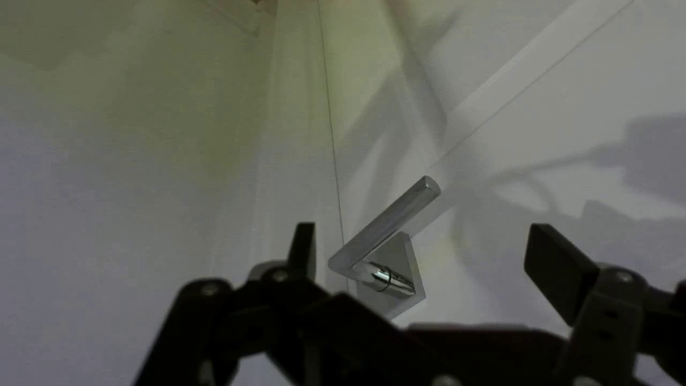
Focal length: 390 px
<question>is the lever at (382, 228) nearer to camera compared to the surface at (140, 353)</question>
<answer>yep</answer>
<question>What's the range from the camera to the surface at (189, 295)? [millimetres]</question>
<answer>104 millimetres</answer>
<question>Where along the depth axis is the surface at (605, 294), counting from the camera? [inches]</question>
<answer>4.1 inches</answer>
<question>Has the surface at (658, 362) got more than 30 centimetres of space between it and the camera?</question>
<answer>nope</answer>
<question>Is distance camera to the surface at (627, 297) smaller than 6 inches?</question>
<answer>yep</answer>
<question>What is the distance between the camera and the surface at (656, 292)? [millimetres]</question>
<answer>116 millimetres</answer>
